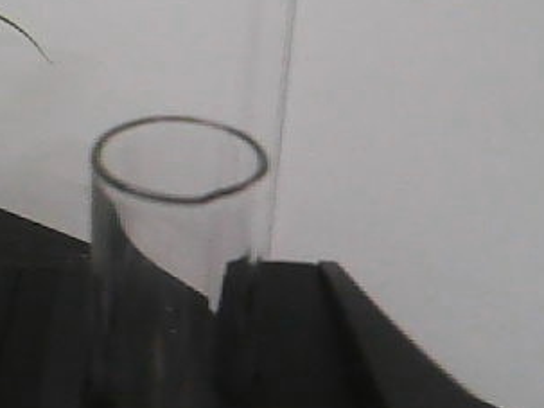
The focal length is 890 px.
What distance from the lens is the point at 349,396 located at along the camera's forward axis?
9.6 cm

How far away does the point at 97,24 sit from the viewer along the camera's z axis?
0.893m

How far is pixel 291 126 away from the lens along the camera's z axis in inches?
32.47

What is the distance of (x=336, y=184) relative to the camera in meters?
0.822

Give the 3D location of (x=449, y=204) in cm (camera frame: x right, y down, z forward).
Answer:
(14.8, -0.2, 77.8)

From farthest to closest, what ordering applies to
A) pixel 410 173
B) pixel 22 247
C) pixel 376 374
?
pixel 22 247 → pixel 410 173 → pixel 376 374

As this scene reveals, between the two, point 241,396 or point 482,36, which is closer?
point 241,396

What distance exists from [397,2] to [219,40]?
177 mm

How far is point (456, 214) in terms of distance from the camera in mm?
777

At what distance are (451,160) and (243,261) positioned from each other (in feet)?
2.219

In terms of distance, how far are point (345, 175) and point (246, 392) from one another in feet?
2.371

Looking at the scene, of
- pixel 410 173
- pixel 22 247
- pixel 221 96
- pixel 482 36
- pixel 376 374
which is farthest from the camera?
pixel 22 247

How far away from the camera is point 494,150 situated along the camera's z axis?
2.444ft

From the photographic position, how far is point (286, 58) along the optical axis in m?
0.803

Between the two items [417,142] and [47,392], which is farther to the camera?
[417,142]

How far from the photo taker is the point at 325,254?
0.854 m

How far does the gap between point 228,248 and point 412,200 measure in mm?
698

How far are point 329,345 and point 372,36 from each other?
0.682m

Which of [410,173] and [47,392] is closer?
[47,392]

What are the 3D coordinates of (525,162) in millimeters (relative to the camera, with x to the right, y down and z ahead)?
(199, -35, 737)

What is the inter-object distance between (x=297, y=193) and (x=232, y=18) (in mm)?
174

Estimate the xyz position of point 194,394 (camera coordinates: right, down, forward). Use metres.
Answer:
(-0.009, 0.022, 0.105)

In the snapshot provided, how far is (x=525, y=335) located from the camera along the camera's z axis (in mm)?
784
